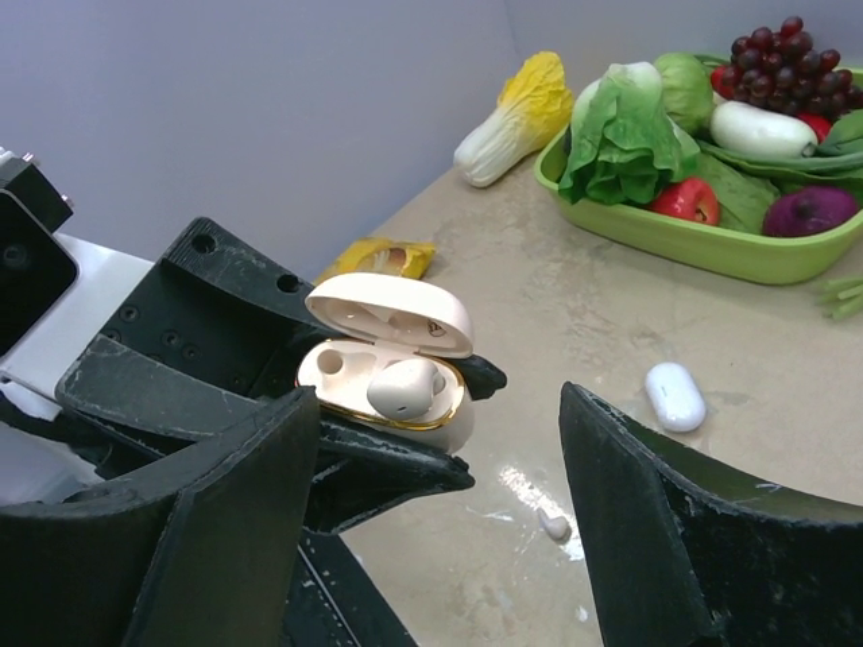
The separate white oval pod at (672,390), length end to end in mm? No need to be exact. Reply in plain English.

close to 64 millimeters

How wide is the separate white oval pod at (672,390), so I know how far to open the claw in mm? No need to be exact. Reply in plain English.

My estimate is 39 millimeters.

